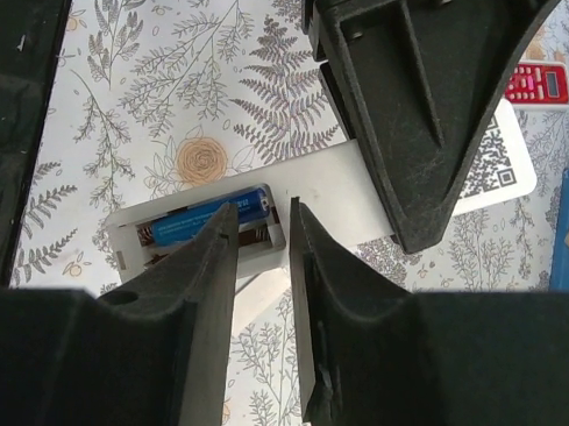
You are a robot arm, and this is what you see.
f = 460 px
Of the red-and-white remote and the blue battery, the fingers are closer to the blue battery.
